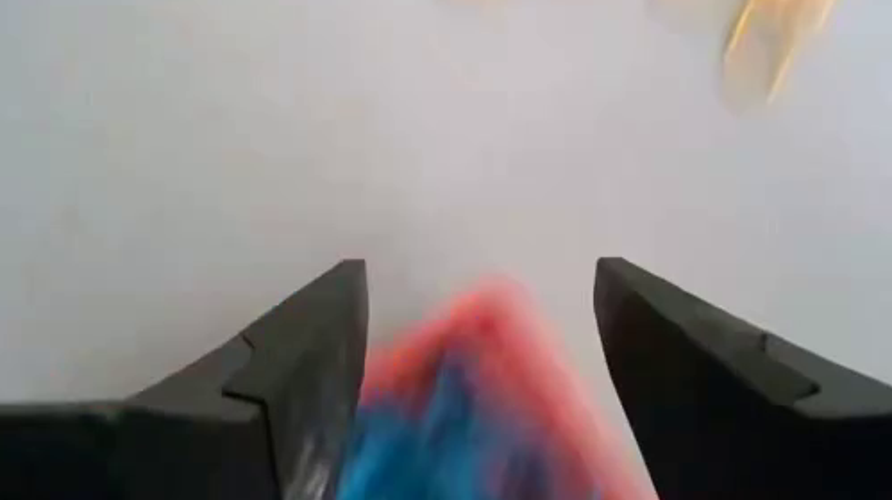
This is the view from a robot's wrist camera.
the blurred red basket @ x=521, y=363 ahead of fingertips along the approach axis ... 8 cm
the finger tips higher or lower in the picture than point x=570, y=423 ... higher
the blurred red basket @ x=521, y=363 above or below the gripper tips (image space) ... below
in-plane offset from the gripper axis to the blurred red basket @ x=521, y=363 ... 2 cm to the right / 8 cm down
